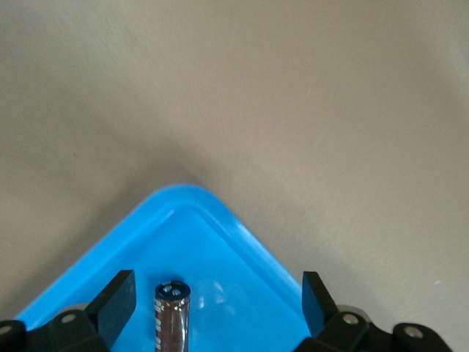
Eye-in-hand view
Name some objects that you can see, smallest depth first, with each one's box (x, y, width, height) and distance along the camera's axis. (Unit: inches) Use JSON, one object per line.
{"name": "brown cylindrical bottle", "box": [155, 282, 36, 70], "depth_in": 8.8}
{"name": "blue plastic tray", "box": [17, 186, 292, 166], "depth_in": 10.1}

